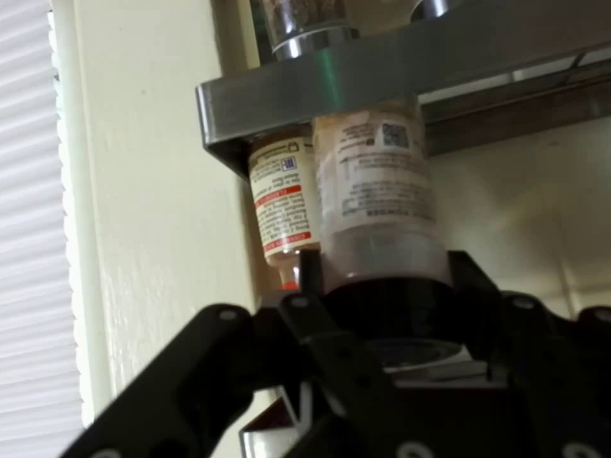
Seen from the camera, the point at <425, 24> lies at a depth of 16.2 cm.
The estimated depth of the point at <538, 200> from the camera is 22.7 cm.
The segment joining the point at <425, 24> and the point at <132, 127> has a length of 16.6 cm.
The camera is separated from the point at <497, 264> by 22.6 cm.
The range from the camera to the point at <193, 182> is 24.2 cm.
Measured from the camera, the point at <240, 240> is 23.1 cm away.
